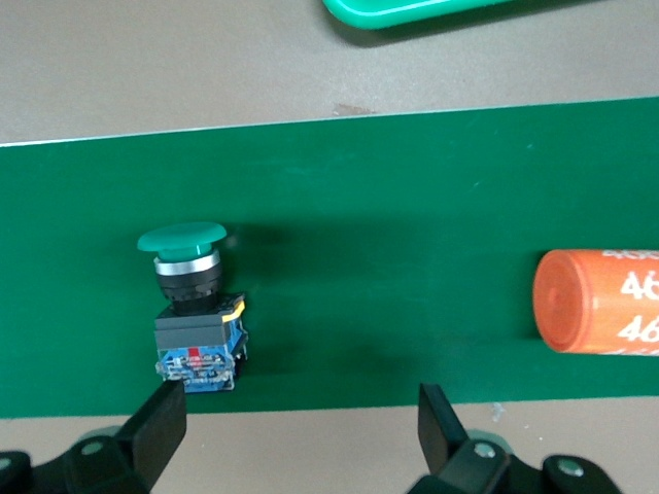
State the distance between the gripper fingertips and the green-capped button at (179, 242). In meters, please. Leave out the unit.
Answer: 0.083
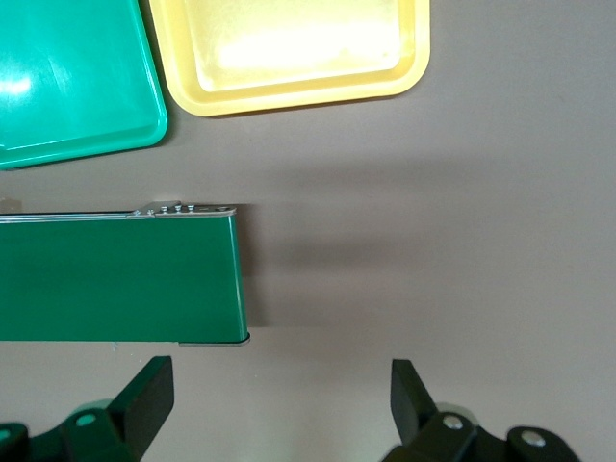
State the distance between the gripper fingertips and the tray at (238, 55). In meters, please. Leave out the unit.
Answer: 0.345
